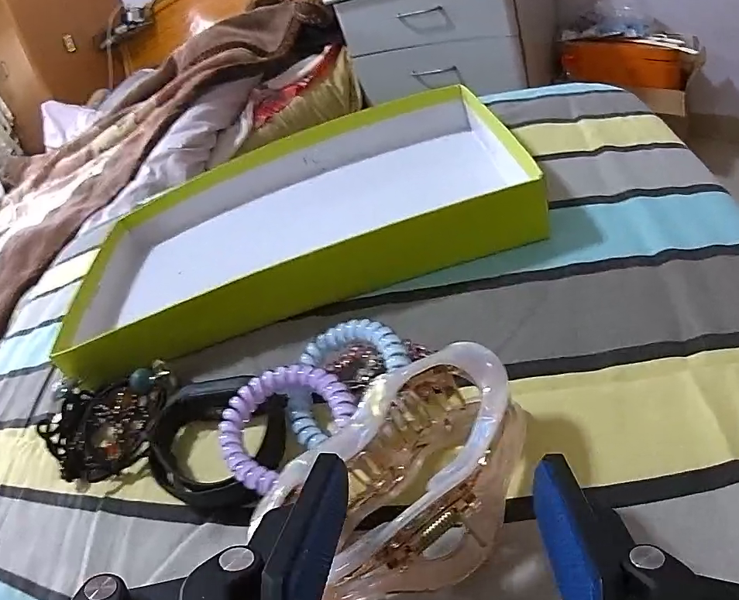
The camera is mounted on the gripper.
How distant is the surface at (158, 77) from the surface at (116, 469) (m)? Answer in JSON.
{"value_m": 1.331}
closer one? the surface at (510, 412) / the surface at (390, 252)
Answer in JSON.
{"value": "surface at (510, 412)"}
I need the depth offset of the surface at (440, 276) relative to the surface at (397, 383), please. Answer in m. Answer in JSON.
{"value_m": 0.082}
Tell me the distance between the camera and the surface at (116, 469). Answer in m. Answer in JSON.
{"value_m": 0.188}
